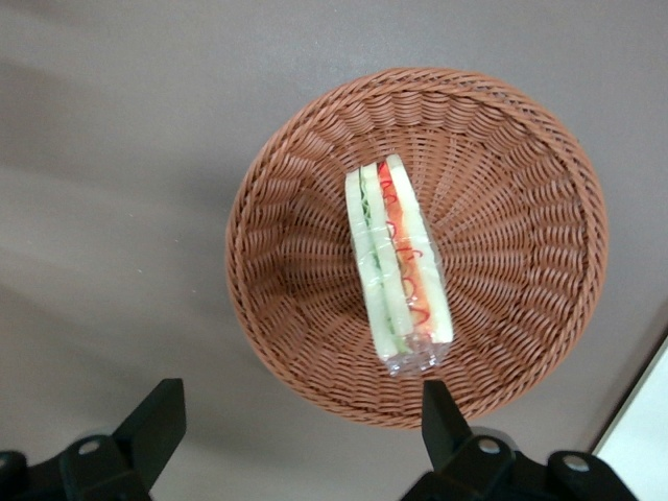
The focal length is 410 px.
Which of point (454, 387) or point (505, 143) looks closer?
point (505, 143)

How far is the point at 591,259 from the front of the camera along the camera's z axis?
0.989 ft

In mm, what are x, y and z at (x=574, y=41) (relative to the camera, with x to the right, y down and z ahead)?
(186, -168, 315)

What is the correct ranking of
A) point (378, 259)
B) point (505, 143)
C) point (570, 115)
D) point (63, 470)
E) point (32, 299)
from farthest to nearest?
point (32, 299)
point (570, 115)
point (505, 143)
point (378, 259)
point (63, 470)

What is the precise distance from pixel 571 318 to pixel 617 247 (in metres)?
0.098

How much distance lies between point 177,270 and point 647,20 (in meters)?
0.438

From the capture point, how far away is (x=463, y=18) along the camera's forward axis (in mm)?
313

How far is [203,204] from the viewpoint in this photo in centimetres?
36.0

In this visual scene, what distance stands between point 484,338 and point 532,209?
12.4cm

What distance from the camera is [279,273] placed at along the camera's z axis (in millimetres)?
361

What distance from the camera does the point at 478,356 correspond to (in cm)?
37.1

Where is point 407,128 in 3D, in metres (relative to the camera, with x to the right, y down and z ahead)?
(0.057, -0.103, 0.327)

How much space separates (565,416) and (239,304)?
1.142ft

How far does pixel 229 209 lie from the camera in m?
0.361

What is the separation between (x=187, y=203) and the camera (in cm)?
36.0

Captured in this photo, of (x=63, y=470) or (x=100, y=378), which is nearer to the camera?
(x=63, y=470)

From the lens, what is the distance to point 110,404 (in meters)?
0.423

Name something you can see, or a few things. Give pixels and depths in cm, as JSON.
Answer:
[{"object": "sandwich", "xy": [399, 265], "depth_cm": 26.8}, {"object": "basket", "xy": [522, 209], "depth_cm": 34.2}]
